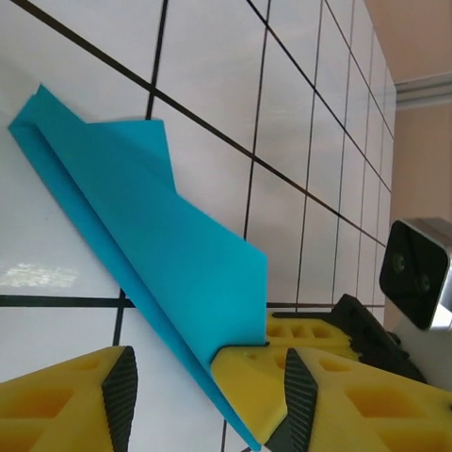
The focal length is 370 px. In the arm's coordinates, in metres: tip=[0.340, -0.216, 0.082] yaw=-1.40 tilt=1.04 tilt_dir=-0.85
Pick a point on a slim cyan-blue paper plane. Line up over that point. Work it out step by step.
Slim cyan-blue paper plane: at (193, 278)
Going straight down, the gripper lands at: (46, 323)
Error right in the picture ≈ 0.047 m
Error up in the picture ≈ 0.013 m
Picture right, in the arm's axes = (cos(yaw), sin(yaw)) = (cos(-1.40), sin(-1.40)) = (0.170, -0.985)
Picture up, in the arm's axes = (-sin(yaw), cos(yaw)) = (0.985, 0.170)
Move = error right × picture right + error up × picture up = 0.047 × (0.170, -0.985) + 0.013 × (0.985, 0.170) = (0.021, -0.044) m
Goal = tip + move = (0.340, -0.216) + (0.021, -0.044) = (0.361, -0.260) m
Length of the move = √(0.021² + (-0.044)²) = 0.049 m
Lined up to begin with (within 0.02 m)? 0.049 ≥ 0.02, so no
